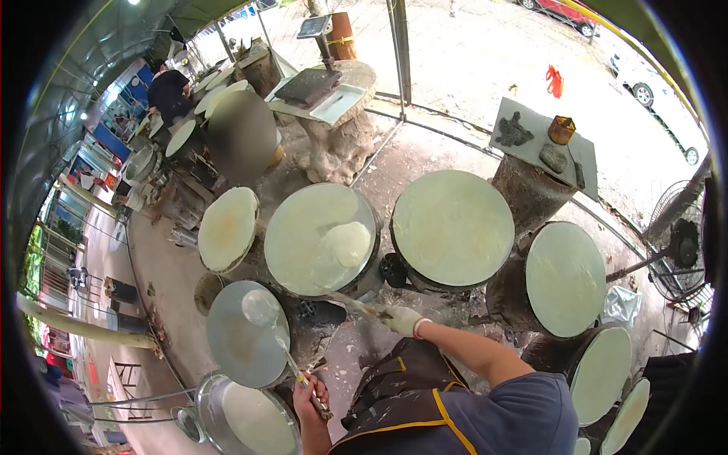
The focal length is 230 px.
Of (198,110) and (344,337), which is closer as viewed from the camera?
(344,337)

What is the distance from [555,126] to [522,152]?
7.92 inches

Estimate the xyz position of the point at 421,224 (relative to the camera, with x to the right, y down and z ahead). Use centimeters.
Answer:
(16.7, -2.1, 69.2)

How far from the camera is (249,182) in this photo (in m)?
2.099

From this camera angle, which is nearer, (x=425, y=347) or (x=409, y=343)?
(x=425, y=347)

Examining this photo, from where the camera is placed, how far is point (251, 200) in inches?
34.09

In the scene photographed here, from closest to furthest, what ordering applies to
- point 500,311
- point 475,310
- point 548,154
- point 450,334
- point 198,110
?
point 450,334, point 548,154, point 500,311, point 475,310, point 198,110

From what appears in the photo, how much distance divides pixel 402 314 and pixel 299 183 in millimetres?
1699

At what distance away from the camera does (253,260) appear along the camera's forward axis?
39.57 inches

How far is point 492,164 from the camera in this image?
1708 millimetres

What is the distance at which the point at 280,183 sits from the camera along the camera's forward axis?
1.988 meters

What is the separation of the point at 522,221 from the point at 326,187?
2.925 ft

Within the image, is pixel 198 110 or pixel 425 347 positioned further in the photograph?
pixel 198 110

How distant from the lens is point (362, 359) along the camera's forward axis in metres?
1.315

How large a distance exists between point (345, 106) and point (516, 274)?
3.695ft

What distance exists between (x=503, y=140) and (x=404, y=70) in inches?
66.69

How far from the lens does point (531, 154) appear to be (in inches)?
25.31

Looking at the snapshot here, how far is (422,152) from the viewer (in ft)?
6.047

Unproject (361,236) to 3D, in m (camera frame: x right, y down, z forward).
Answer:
(-0.013, 0.015, 0.713)

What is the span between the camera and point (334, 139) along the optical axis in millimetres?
1515

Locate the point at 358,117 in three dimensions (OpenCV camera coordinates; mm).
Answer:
(-50, -784, 1477)

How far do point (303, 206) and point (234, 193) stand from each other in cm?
39.2

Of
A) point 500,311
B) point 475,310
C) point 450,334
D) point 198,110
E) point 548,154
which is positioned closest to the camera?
point 450,334
